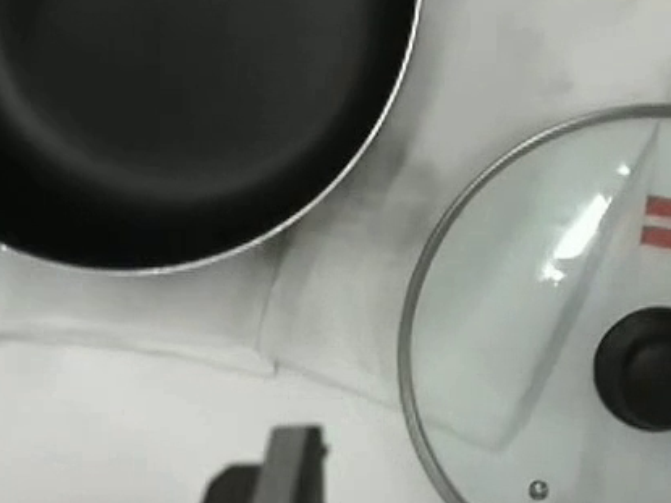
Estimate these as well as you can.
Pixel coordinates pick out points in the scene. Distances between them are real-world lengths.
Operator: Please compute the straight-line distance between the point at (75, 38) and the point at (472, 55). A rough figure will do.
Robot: 0.20m
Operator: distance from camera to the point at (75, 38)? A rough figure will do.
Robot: 0.60m
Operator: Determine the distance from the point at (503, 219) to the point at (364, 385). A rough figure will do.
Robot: 0.11m
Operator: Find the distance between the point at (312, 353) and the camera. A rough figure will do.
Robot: 0.60m
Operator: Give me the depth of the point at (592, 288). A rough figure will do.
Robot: 0.58m
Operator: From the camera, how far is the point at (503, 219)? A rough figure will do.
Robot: 0.58m
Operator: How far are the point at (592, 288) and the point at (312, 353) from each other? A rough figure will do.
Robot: 0.14m
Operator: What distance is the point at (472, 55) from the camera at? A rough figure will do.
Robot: 0.58m
